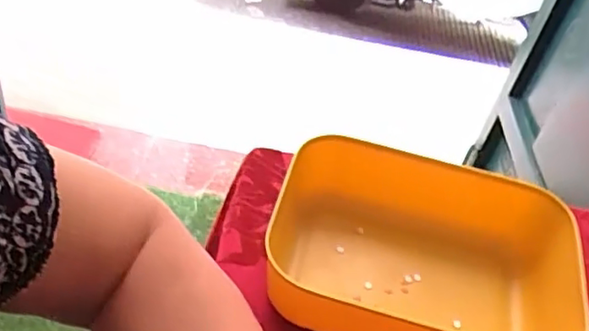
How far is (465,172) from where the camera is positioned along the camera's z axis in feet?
1.45

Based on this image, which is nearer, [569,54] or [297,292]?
[297,292]

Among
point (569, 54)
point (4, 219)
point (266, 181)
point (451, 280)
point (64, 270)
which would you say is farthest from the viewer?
point (569, 54)

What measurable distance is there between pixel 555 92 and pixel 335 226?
3.119ft

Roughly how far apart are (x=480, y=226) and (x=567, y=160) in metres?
0.70

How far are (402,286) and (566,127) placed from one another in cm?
75.8

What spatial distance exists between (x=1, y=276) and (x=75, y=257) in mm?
57

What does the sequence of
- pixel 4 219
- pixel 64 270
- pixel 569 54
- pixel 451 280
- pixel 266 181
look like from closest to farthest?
pixel 4 219 → pixel 64 270 → pixel 451 280 → pixel 266 181 → pixel 569 54

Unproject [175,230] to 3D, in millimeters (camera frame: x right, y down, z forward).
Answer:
(-68, 37, 344)

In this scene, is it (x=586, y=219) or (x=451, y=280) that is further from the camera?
(x=586, y=219)

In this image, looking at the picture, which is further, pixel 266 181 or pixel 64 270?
pixel 266 181

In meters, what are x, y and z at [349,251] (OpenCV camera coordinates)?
(0.039, 0.062, 0.444)

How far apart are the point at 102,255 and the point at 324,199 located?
7.14 inches

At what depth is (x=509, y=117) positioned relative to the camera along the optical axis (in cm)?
134.4

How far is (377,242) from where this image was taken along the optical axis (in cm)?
44.8

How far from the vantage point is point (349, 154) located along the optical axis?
44.2 centimetres

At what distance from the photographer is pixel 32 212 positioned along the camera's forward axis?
0.28 m

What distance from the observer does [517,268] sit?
435 millimetres

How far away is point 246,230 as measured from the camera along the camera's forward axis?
444mm

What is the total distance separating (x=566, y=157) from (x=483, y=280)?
2.401 feet

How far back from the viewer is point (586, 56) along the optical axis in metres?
1.19

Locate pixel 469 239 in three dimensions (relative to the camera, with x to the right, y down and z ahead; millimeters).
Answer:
(124, 53, 447)

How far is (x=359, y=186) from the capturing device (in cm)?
45.4
